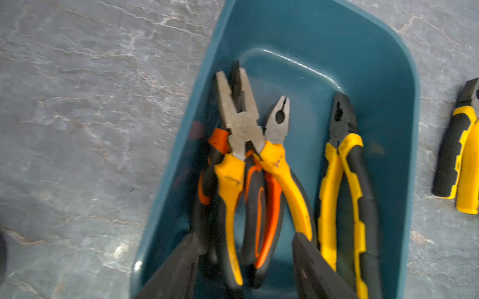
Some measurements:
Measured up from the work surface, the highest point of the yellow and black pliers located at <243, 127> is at 0.055m.
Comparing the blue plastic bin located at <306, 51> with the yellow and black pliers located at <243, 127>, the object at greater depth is the blue plastic bin.
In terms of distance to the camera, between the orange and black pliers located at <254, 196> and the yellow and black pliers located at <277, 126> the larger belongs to the yellow and black pliers.
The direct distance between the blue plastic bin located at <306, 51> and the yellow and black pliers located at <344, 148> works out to 0.100m.
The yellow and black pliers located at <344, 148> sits 0.157m from the camera.
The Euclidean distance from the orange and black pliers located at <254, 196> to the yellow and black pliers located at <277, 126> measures 0.068m.
